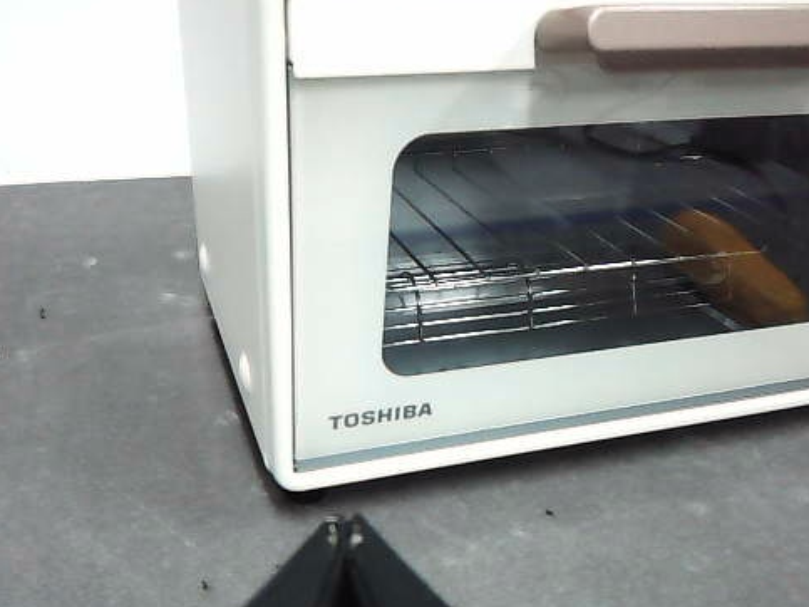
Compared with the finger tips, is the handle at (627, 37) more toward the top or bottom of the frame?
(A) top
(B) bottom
(A) top
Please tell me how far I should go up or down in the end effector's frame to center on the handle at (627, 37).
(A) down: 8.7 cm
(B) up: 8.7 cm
(B) up: 8.7 cm
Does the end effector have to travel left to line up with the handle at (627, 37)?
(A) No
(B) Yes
(A) No
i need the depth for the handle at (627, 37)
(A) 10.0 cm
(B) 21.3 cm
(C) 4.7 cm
(B) 21.3 cm
